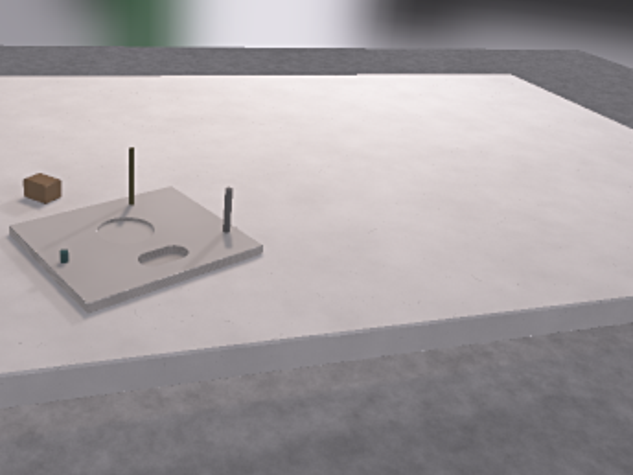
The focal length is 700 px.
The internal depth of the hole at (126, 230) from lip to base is 0.4 centimetres.
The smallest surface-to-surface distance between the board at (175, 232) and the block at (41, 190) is 4.0 centimetres.
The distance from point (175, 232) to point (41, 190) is 15.3 centimetres.
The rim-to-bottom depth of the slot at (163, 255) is 0.7 centimetres.
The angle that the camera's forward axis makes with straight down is 63°.
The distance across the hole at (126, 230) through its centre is 5.3 centimetres.
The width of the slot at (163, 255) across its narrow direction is 2.5 centimetres.
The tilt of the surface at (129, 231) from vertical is 89°.
